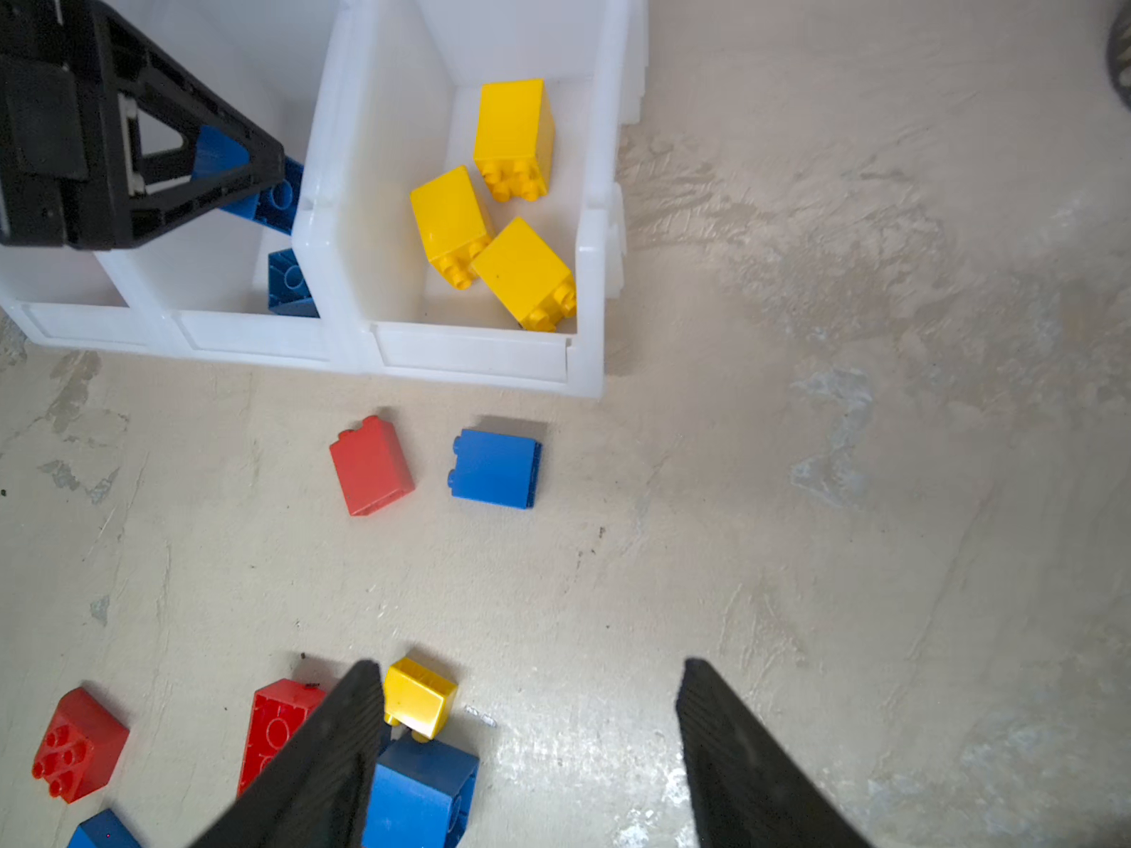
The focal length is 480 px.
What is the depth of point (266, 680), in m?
0.264
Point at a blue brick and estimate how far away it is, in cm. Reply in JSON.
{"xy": [109, 828], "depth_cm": 26.9}
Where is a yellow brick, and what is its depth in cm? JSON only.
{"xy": [512, 152], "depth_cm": 23.0}
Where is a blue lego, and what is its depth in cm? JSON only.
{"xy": [493, 475], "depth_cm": 23.1}
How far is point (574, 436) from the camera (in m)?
0.240
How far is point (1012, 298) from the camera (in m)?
0.201
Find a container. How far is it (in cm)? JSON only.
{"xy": [379, 119], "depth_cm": 21.7}
